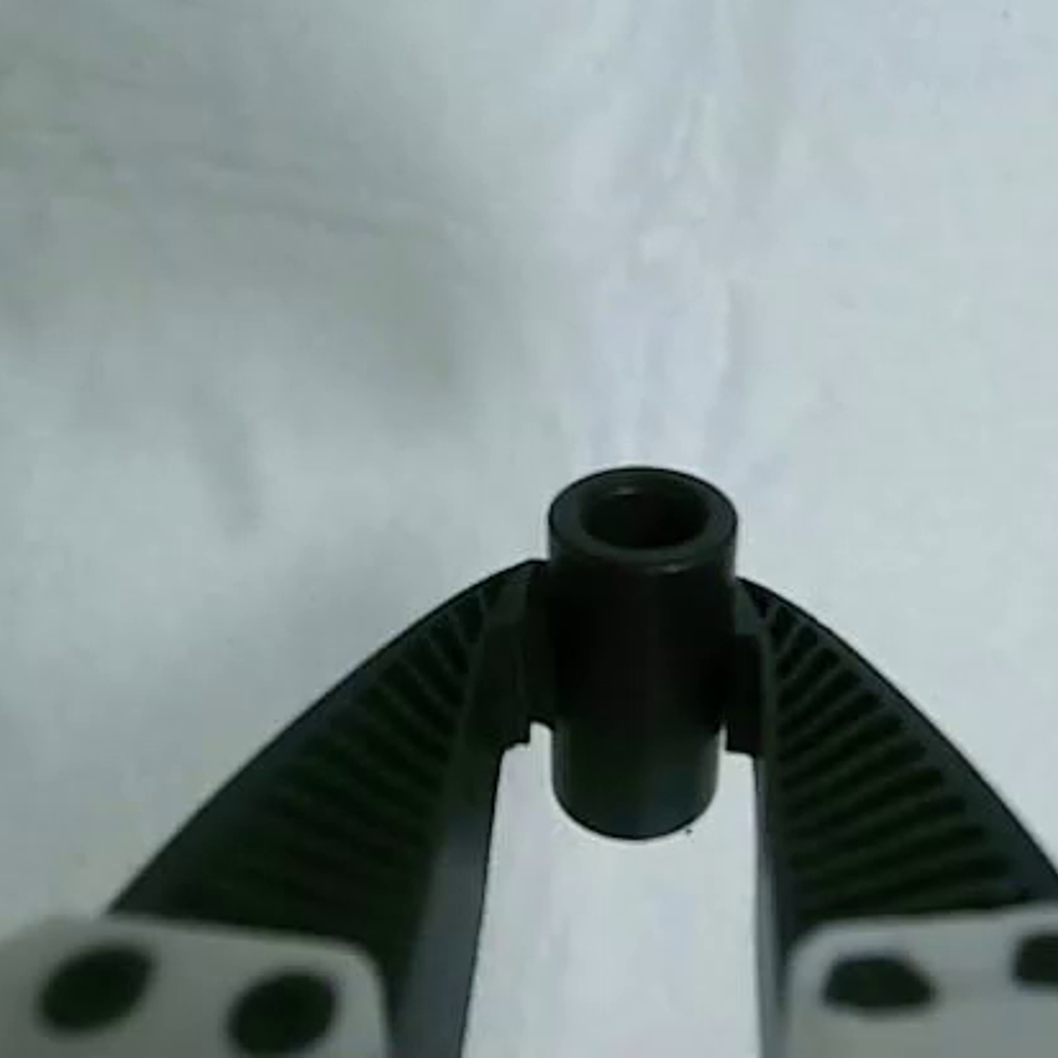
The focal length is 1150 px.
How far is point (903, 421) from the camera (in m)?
0.18
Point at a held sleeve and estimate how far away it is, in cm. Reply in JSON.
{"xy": [646, 572], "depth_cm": 11.8}
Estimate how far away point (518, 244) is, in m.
0.17
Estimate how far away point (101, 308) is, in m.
0.17
